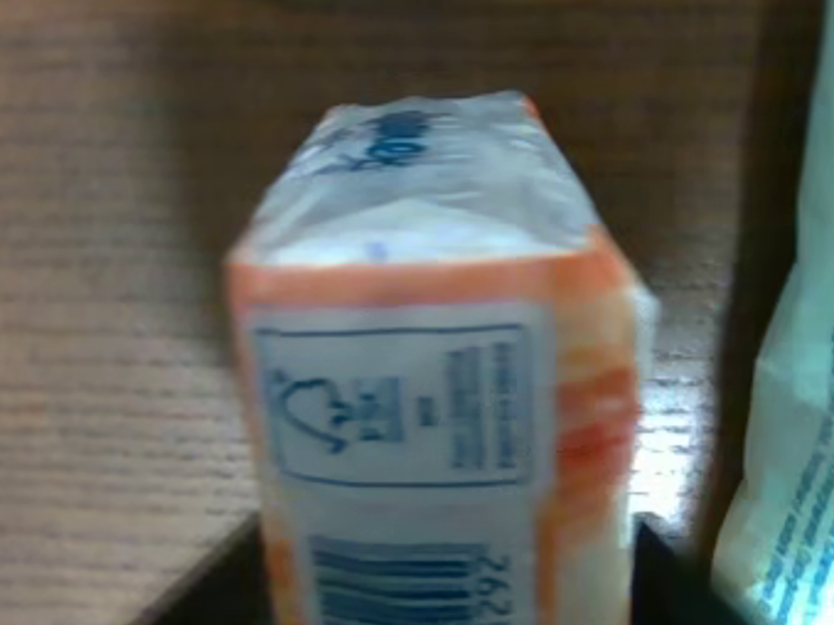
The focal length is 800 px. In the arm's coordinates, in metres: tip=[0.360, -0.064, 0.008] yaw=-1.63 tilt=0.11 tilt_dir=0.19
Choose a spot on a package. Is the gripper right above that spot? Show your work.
Package: at (446, 311)
Spot straight below the gripper: (441, 468)
Offset right in the picture: about 0.001 m
Offset up in the picture: about 0.046 m
Picture right, in the arm's axes = (cos(yaw), sin(yaw)) = (cos(-1.63), sin(-1.63)) = (-0.059, -0.998)
Picture up, in the arm's axes = (-sin(yaw), cos(yaw)) = (0.998, -0.059)
Move = offset right * picture right + offset up * picture up = 0.001 * (-0.059, -0.998) + 0.046 * (0.998, -0.059) = (0.046, -0.004) m
Goal = tip + move = (0.360, -0.064) + (0.046, -0.004) = (0.406, -0.068) m
Distance to move = sqrt(0.046^2 + (-0.004)^2) = 0.046 m
Lined up (within 0.02 m)? 0.046 >= 0.02, so no
